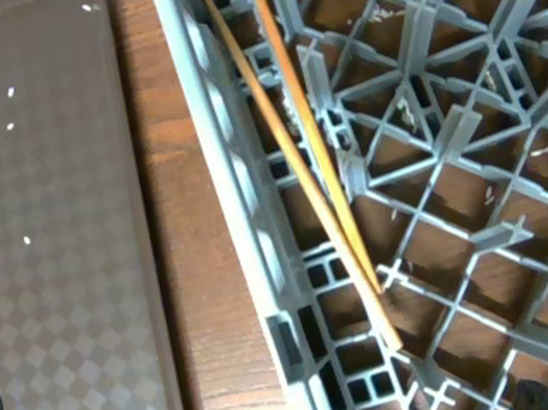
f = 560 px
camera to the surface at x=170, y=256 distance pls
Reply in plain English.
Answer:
I'd say 0.349 metres.
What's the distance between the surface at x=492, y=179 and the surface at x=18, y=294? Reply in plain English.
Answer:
About 0.302 metres, straight-line.
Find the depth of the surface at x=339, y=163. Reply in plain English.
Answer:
0.321 metres or so.
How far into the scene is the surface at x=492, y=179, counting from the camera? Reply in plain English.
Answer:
Close to 0.308 metres.
